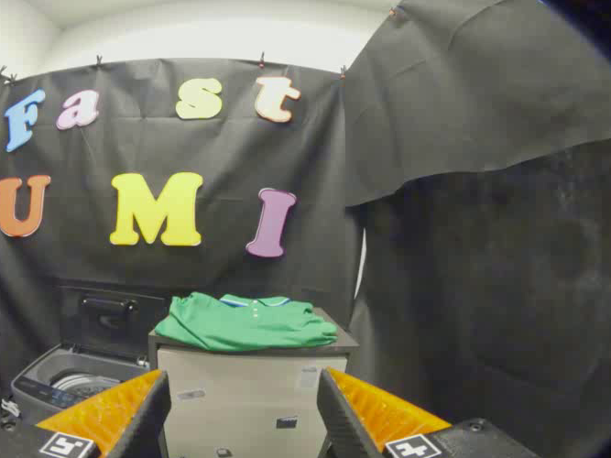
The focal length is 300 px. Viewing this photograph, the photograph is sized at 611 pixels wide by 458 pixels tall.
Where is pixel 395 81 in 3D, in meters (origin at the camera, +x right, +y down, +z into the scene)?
(0.283, -0.494, 0.731)

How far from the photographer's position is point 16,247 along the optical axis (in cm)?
80.8

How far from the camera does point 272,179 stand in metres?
1.100

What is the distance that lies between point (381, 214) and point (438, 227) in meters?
0.307

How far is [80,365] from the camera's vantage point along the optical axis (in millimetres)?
586

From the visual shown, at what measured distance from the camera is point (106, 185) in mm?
941

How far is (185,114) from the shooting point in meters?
1.026

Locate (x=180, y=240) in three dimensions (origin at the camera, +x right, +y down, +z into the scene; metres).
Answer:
(-0.450, 0.042, 1.008)

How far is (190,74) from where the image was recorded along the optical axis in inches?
40.60

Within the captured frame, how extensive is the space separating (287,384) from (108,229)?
0.918 metres

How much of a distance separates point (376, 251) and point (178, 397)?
0.815 metres

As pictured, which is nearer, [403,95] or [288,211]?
[403,95]

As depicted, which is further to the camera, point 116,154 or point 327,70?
point 327,70

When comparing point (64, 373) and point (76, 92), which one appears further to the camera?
point (76, 92)

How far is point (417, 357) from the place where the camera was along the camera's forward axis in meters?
0.717

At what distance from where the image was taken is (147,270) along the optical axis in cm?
97.1

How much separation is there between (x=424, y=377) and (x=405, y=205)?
0.573 m
